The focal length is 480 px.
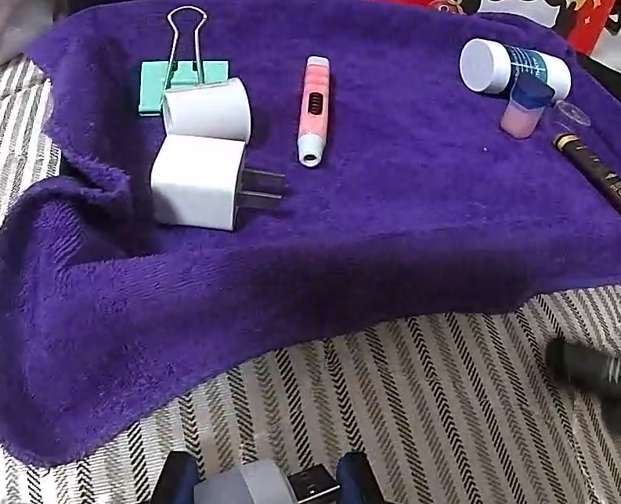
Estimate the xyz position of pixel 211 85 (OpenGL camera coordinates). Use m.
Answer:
(-0.038, 0.068, -0.183)

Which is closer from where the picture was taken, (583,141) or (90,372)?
(90,372)

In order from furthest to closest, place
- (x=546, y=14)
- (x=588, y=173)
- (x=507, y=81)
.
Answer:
1. (x=546, y=14)
2. (x=507, y=81)
3. (x=588, y=173)

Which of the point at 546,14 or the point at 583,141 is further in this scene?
the point at 546,14

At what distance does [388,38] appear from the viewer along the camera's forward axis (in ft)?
0.950

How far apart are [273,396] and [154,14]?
0.219 meters

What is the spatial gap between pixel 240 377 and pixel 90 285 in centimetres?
5.4

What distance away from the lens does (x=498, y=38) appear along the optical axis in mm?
310

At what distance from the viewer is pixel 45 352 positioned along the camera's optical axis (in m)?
0.107

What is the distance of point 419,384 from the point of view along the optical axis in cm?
14.7

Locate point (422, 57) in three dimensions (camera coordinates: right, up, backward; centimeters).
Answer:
(7.5, 13.2, -29.7)

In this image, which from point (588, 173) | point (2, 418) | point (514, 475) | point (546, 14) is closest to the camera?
point (2, 418)

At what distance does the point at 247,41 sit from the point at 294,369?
201 millimetres

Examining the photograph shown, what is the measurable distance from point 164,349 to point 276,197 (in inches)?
2.86

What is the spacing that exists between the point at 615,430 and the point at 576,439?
0.058 feet

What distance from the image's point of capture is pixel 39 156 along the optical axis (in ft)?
0.637

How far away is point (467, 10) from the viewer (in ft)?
1.049

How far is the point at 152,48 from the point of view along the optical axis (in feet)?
0.783

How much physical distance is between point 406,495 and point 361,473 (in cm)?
3.1

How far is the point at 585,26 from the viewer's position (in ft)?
1.159

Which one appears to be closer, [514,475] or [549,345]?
[514,475]

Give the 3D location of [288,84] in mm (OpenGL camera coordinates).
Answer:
(-10, 90, -246)

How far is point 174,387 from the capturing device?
0.130 m
